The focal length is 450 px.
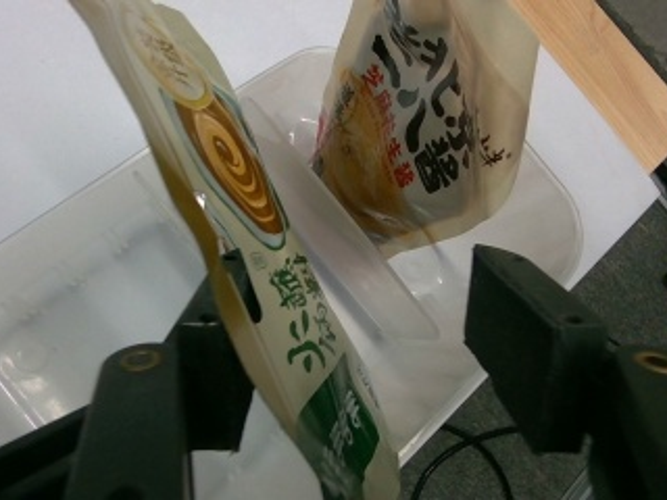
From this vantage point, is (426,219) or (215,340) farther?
(426,219)

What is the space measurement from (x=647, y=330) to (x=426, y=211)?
112.0 centimetres

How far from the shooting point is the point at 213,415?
74 millimetres

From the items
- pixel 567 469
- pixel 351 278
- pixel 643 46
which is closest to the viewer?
pixel 351 278

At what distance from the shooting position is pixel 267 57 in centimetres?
25.7

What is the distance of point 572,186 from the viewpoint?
0.935 feet

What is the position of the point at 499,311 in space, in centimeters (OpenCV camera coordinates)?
(3.2, 1.2, 8.7)

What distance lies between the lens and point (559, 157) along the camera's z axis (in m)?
0.29

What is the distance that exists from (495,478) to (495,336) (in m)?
0.97

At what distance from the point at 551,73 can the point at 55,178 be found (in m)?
0.30

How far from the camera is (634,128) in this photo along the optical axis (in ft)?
1.08

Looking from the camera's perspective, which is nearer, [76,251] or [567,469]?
[76,251]

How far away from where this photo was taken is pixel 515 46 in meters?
0.09

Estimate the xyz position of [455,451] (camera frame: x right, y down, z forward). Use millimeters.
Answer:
(239, 396, 890)

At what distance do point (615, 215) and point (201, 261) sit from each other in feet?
0.84

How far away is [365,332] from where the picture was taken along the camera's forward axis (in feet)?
0.77

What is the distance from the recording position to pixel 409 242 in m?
0.18
